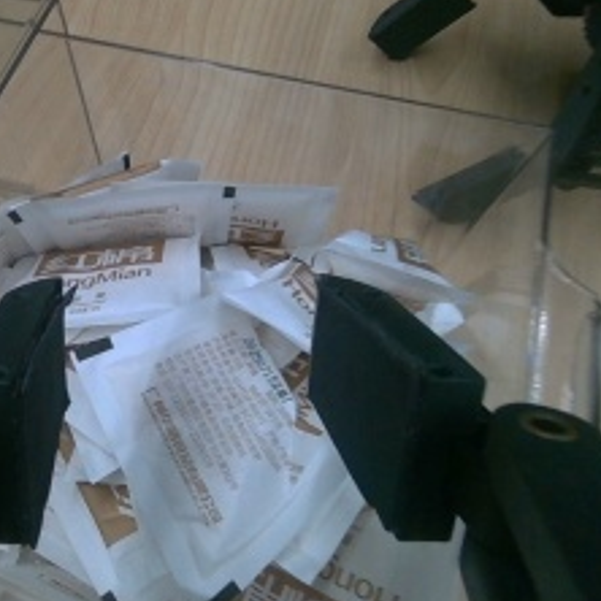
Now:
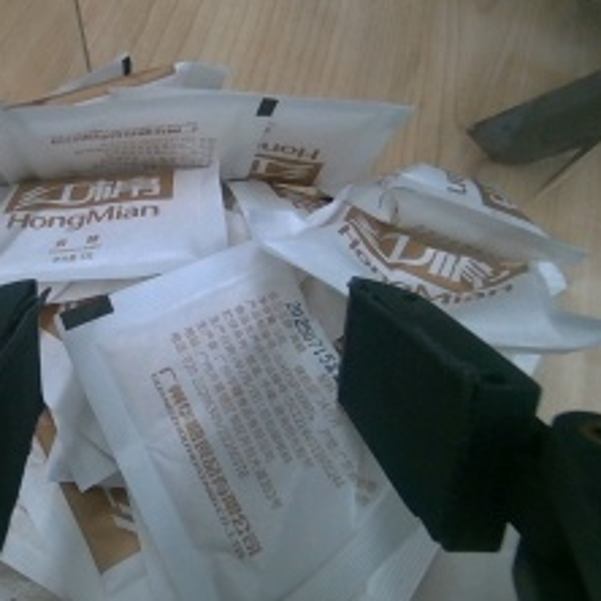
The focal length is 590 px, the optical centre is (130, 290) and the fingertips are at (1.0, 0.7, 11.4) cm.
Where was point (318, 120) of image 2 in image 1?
[271, 200]
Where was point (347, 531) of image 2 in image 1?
[283, 502]
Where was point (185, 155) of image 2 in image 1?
[173, 228]
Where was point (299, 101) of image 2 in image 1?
[252, 187]
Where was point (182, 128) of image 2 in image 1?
[168, 209]
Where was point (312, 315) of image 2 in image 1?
[263, 347]
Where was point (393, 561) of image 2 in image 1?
[318, 522]
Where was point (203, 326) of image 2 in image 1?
[179, 357]
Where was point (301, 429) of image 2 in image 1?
[253, 431]
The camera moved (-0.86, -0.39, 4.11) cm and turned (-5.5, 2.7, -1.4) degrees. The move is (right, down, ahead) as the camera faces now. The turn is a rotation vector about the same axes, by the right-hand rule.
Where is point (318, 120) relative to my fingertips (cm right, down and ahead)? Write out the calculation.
Same point in image 1: (271, 200)
Lens distortion: small
Corrected for the turn = (271, 200) rotated by (5.5, -2.7, 1.4) degrees = (247, 145)
Shift in x = 247 − 318 = -71 px
Pixels from centre = 247 − 130 = 117 px
Depth = (focal length × move right − pixels from centre × move ahead) ÷ shift = (590 × (-0.86) − 117 × 4.11) ÷ (-71) = (-507.4 − 480.87) ÷ (-71) = -988.27 ÷ (-71) = 13.9 cm
Right of the camera = (x − centre x) × depth ÷ focal length = (318 − 130) × 13.9 ÷ 590 = 4.4 cm
Down from the camera = (y − centre y) × depth ÷ focal length = (120 − 290) × 13.9 ÷ 590 = -4.0 cm
Offset = (right, down, depth) − fingertips = (4.4, -4.0, 13.9) − (1.0, 0.7, 11.4) = (3.4, -4.7, 2.5) cm
If I closed now, would that point be between the fingertips? no
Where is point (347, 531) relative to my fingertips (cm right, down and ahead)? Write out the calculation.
Same point in image 1: (283, 502)
Lens distortion: small
Corrected for the turn = (283, 502) rotated by (5.5, -2.7, 1.4) degrees = (245, 441)
Shift in x = 245 − 347 = -102 px
Pixels from centre = 245 − 130 = 115 px
Depth = (focal length × move right − pixels from centre × move ahead) ÷ shift = (590 × (-0.86) − 115 × 4.11) ÷ (-102) = (-507.4 − 472.65) ÷ (-102) = -980.05 ÷ (-102) = 9.6 cm
Right of the camera = (x − centre x) × depth ÷ focal length = (347 − 130) × 9.6 ÷ 590 = 3.5 cm
Down from the camera = (y − centre y) × depth ÷ focal length = (531 − 290) × 9.6 ÷ 590 = 3.9 cm
Offset = (right, down, depth) − fingertips = (3.5, 3.9, 9.6) − (1.0, 0.7, 11.4) = (2.5, 3.2, -1.8) cm
If I closed now, would that point be between the fingertips? no
